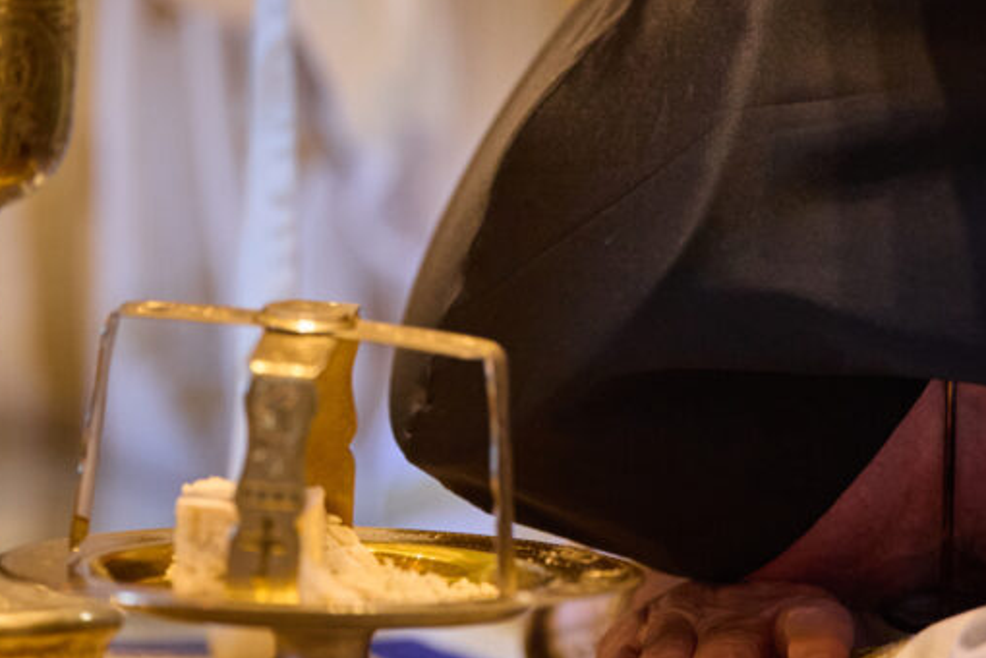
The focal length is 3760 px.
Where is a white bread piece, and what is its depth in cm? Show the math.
Position in the image: (217, 531)
Endpoints: (174, 538), (325, 537)
Apparent size = √((325 - 174)² + (538 - 537)²) = 151 px
Actual size ≈ 4.6 cm
Distance = focal length × actual size / apparent size = 3760 × 4.6 / 151 = 114.5 cm
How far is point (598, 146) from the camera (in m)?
1.304
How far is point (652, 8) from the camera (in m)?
1.325
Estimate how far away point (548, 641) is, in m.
1.535
